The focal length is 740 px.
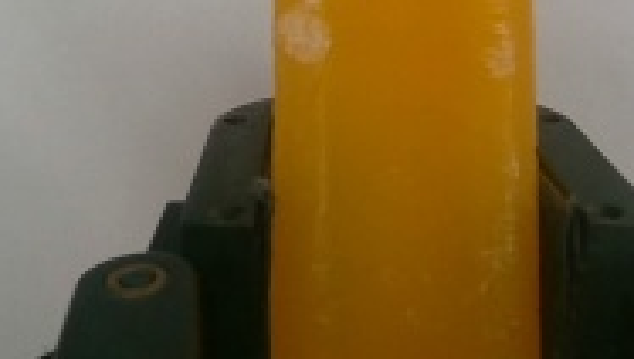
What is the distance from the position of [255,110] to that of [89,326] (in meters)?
0.054

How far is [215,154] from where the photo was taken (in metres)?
0.092

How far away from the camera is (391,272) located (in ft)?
0.276

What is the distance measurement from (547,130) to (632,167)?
114 millimetres

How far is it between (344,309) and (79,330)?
3.0 centimetres

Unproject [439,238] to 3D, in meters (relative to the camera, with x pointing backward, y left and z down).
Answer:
(-0.084, -0.014, 0.007)

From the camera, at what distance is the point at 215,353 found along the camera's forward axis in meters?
0.081

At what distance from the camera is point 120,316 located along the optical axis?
2.64 inches

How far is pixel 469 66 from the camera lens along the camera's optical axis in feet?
0.273

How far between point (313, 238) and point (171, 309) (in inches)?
0.86

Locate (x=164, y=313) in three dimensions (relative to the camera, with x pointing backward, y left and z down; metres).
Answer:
(-0.068, 0.014, 0.012)

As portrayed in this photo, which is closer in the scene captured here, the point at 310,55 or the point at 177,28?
the point at 310,55

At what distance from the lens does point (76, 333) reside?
6.5 centimetres

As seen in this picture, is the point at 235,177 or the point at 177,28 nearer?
the point at 235,177

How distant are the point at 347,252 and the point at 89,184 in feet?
0.400

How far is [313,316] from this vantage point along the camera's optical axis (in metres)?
0.085

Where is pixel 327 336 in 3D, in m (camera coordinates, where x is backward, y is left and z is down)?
(-0.085, -0.001, 0.018)

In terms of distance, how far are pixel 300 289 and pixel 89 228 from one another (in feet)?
0.383

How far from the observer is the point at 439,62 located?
84 mm

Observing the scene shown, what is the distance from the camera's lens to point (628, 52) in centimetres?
20.0

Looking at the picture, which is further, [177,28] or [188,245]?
[177,28]
